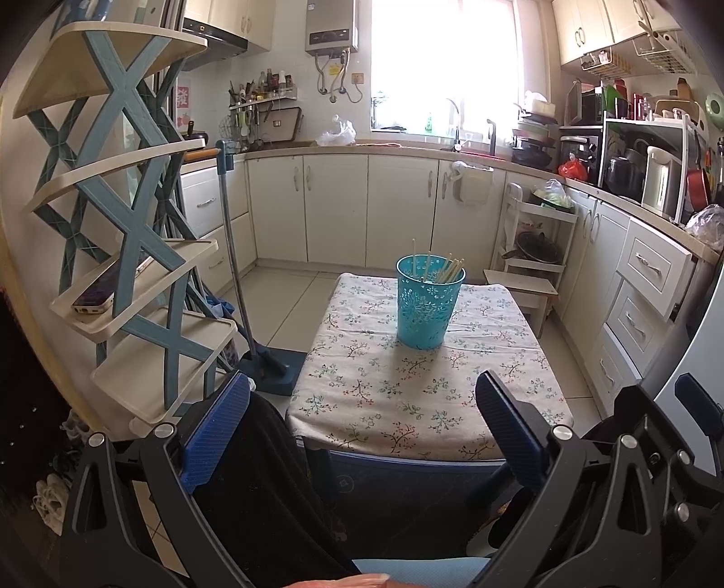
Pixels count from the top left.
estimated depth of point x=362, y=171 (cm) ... 138
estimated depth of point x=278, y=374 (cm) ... 95
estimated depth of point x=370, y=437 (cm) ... 37
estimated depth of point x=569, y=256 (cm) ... 113
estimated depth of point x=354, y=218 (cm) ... 153
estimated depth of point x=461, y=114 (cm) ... 154
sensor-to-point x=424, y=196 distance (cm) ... 139
